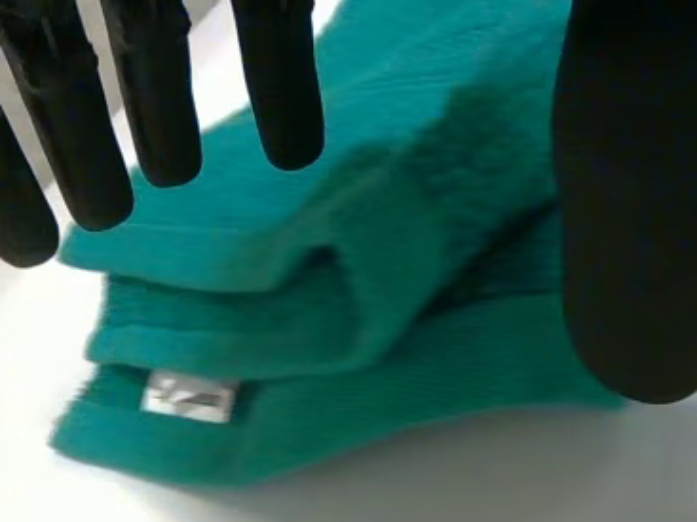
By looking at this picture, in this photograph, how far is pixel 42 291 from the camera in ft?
1.379

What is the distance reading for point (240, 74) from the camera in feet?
1.605

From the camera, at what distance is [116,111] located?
714 mm

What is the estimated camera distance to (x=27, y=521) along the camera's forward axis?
0.769ft

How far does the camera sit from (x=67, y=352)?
32.6 centimetres

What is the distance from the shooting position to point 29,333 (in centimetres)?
37.9

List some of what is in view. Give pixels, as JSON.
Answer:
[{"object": "small white tag", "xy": [188, 397]}]

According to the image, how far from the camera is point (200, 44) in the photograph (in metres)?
0.678
